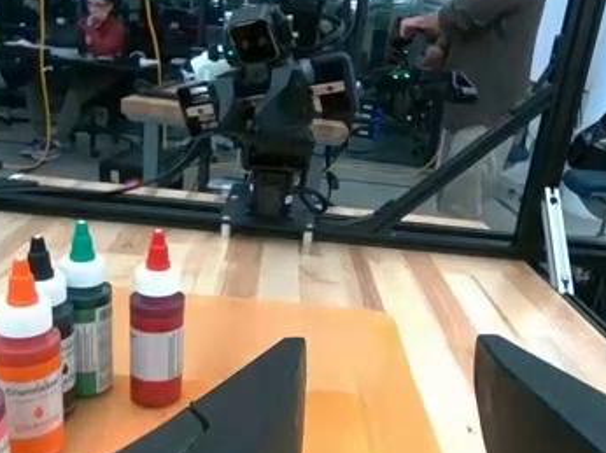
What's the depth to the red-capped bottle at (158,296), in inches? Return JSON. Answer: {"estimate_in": 13.9}
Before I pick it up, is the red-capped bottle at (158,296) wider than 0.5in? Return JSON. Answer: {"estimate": true}
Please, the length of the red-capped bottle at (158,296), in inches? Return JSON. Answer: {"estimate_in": 4.7}
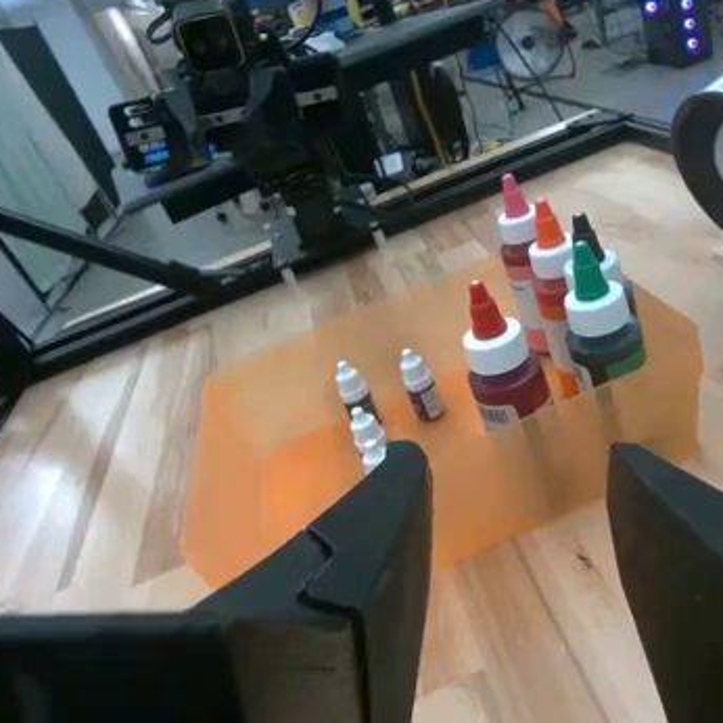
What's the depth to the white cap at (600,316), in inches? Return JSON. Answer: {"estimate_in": 11.6}
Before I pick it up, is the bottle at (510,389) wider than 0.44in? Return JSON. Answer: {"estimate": true}
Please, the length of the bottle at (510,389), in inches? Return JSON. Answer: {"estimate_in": 2.5}
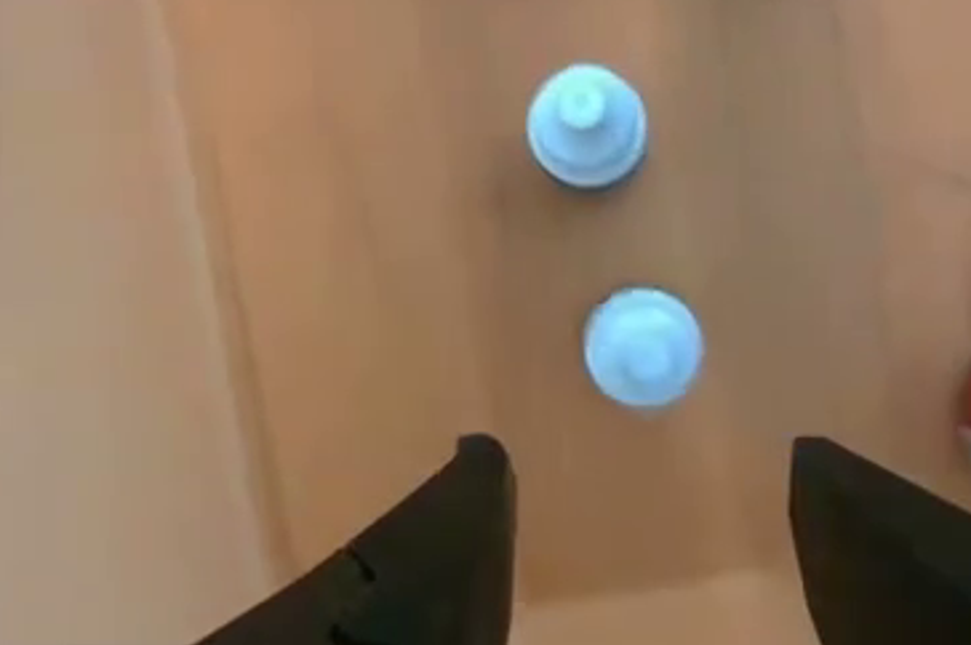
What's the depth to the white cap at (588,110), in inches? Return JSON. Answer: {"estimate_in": 4.7}
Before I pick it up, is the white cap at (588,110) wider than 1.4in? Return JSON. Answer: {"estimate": false}
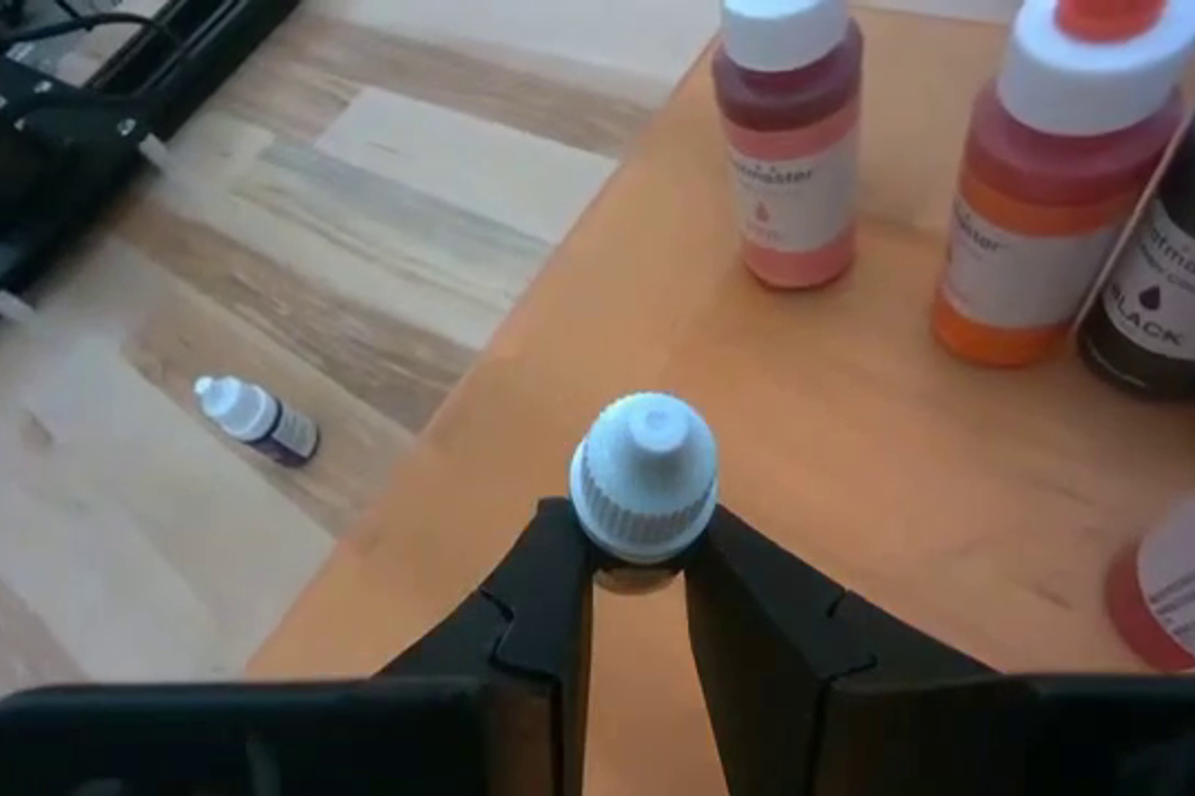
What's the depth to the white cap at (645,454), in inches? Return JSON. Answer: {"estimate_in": 3.1}
